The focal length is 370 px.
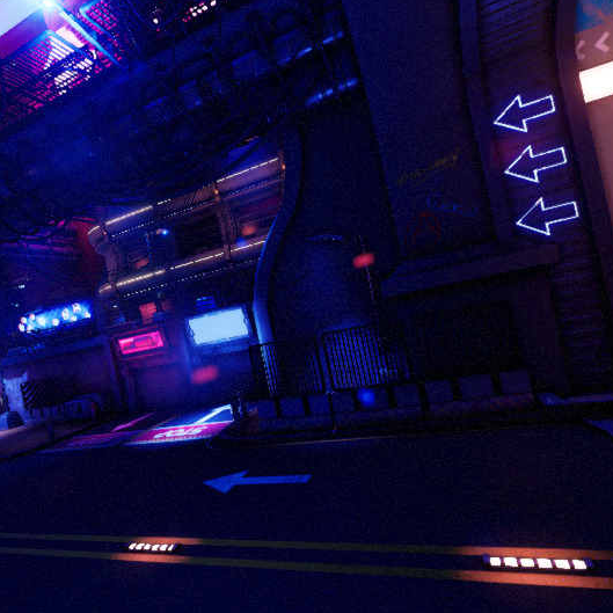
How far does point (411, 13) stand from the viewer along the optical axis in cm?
960

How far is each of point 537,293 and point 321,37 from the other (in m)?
9.49

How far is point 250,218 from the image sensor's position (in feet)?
82.6

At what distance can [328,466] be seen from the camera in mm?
8865

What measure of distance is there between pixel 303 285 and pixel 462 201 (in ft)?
23.1

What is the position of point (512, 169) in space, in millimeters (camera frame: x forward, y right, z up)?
(10352, 5619, 3737)

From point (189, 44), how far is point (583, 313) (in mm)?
13503

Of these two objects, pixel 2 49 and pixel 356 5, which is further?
pixel 2 49

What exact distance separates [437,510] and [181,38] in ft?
45.5

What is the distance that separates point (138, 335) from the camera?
20343 millimetres

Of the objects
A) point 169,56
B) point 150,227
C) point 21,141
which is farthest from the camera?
point 150,227

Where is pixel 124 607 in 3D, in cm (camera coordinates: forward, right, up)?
(534, -268, -443)

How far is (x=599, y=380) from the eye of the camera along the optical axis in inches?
391

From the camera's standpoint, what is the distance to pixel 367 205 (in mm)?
14629

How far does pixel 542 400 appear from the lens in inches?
364

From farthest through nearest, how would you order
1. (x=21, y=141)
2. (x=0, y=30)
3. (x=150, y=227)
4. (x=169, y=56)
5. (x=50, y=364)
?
(x=0, y=30)
(x=150, y=227)
(x=50, y=364)
(x=21, y=141)
(x=169, y=56)

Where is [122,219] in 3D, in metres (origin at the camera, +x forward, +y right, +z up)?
(27.12, -13.70, 6.44)

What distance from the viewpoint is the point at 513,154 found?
33.9ft

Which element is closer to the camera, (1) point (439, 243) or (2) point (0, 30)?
(1) point (439, 243)

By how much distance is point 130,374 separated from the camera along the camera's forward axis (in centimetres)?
2168

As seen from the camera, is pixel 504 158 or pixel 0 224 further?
pixel 0 224

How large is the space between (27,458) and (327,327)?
46.4 feet

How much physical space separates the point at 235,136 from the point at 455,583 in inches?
529
